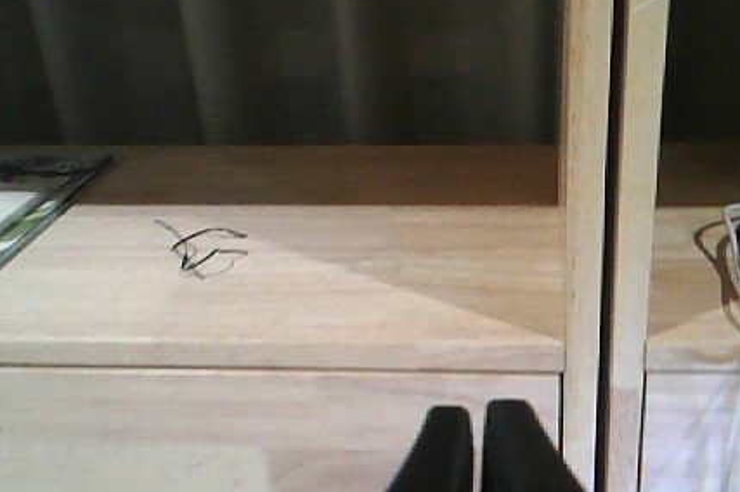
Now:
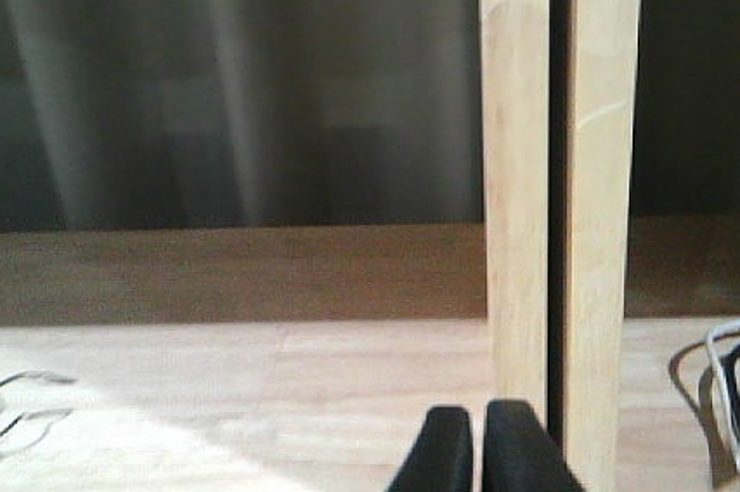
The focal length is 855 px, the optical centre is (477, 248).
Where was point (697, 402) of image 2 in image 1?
[714, 256]
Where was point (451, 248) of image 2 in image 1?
[522, 161]
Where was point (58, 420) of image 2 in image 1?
[239, 257]
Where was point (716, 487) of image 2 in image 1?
[724, 303]
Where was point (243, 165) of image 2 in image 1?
[349, 100]
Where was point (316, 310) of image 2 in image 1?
[419, 198]
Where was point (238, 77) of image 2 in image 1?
[349, 25]
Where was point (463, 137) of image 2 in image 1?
[530, 80]
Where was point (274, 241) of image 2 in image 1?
[379, 155]
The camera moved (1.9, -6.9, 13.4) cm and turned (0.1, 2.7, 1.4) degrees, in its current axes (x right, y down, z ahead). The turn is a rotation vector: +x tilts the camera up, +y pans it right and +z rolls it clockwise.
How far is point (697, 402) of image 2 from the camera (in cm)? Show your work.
In image 1: (714, 256)
Lens distortion: small
Without the rotation = (714, 256) rotated by (-0.1, -2.7, -1.4) degrees = (671, 252)
Disparity in y = 252 - 402 = -150 px
Pixels from centre = 252 - 248 = 4 px
Depth = (focal length × move down - pixels from centre × move ahead) / disparity = (855 × (-6.9) - 4 × 13.4) / (-150) = (-5899.5 - 53.6) / (-150) = -5953.1 / (-150) = 39.7 cm
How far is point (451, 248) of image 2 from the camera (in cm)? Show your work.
In image 1: (522, 161)
Lens distortion: small
Without the rotation = (522, 161) rotated by (-0.1, -2.7, -1.4) degrees = (480, 162)
Disparity in y = 162 - 248 = -86 px
Pixels from centre = 162 - 248 = -86 px
Depth = (focal length × move down - pixels from centre × move ahead) / disparity = (855 × (-6.9) - (-86) × 13.4) / (-86) = (-5899.5 - (-1152.4)) / (-86) = -4747.1 / (-86) = 55.2 cm
